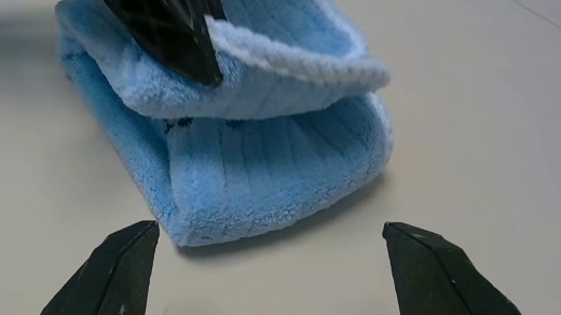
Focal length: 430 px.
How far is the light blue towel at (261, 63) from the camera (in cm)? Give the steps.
Actual size ≈ 12.1 cm
Endpoints: (118, 151), (341, 15)
Apparent size = √((341 − 118)² + (151 − 15)²) = 261 px
Depth = focal length × actual size ÷ apparent size = 430 × 12.1 ÷ 261 = 19.9 cm
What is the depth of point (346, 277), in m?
0.189
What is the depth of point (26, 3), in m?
0.279
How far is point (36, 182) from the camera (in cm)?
19.4
